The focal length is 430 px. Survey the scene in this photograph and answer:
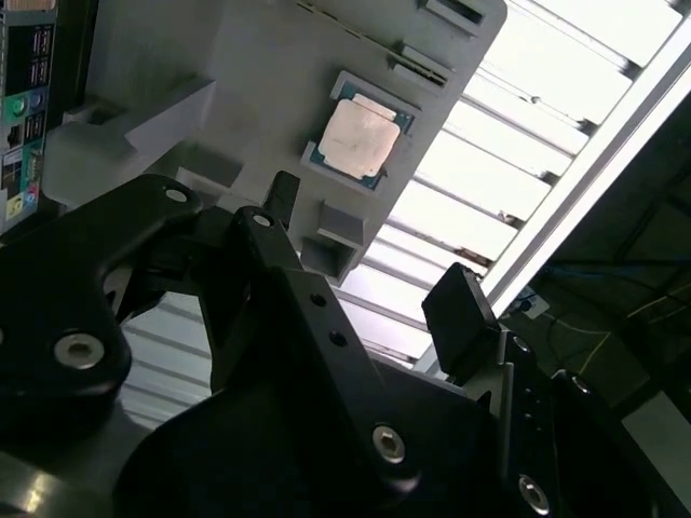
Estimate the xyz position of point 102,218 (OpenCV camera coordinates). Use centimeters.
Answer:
(-4.7, -0.8, 8.3)

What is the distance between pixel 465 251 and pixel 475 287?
0.684 ft

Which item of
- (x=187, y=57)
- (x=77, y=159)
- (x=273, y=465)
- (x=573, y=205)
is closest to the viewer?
(x=273, y=465)

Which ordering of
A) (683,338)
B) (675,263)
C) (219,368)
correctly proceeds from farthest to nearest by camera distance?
(683,338) > (675,263) > (219,368)

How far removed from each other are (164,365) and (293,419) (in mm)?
383

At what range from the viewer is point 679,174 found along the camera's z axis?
43.07 inches

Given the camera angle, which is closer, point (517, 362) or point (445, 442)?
point (445, 442)

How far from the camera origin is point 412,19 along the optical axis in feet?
0.812

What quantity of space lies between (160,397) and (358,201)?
0.974 feet

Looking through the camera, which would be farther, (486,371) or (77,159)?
(77,159)

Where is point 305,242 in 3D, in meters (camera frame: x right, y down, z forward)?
(-0.029, -0.011, 0.323)

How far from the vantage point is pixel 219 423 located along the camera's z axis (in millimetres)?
63

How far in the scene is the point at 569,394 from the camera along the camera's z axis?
10.2 centimetres

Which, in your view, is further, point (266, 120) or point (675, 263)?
point (675, 263)

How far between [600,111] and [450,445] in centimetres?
28.5

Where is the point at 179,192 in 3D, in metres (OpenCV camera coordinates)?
(-0.040, -0.016, 0.104)

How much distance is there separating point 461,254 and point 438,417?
0.887 feet

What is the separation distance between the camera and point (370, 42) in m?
0.251

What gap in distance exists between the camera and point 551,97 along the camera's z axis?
10.86 inches

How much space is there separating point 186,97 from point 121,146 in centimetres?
8.3

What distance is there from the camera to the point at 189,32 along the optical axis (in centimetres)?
25.3

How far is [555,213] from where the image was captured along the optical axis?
316mm

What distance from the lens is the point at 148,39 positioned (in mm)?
256
